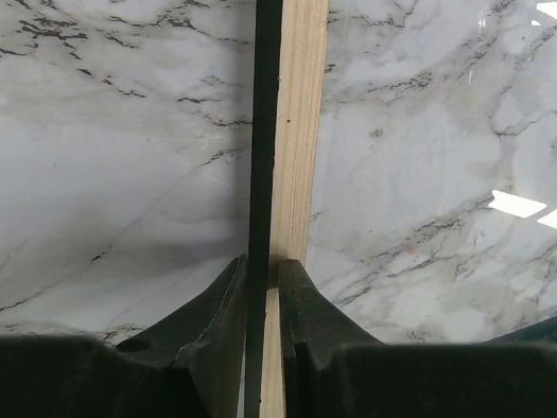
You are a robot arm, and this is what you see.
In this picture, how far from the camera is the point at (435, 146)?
roughly 0.186 metres
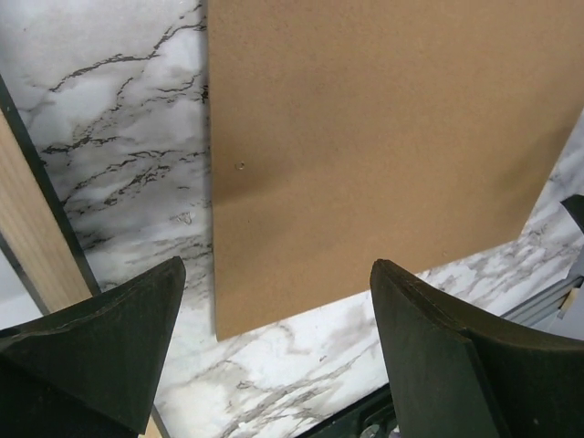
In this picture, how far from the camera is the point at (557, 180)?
roughly 0.338 metres
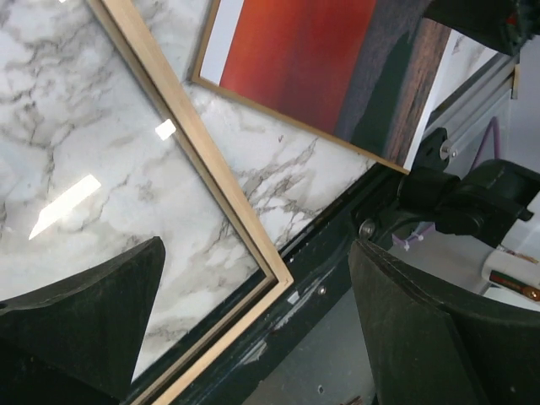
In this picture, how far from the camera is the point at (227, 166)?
roughly 0.278 metres
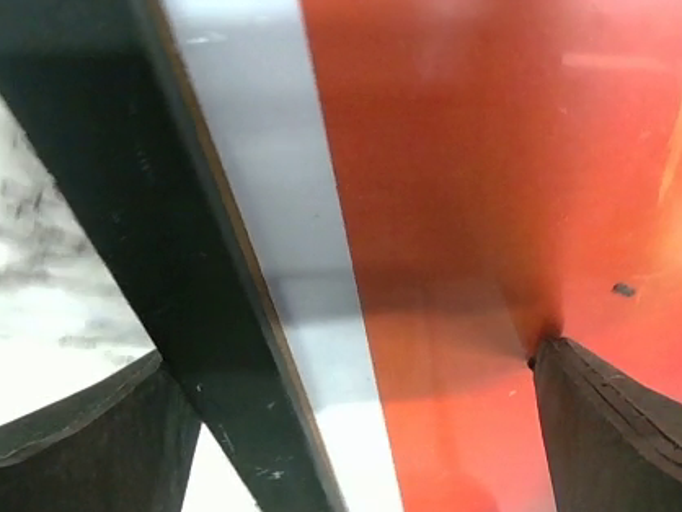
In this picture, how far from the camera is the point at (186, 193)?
roughly 0.103 metres
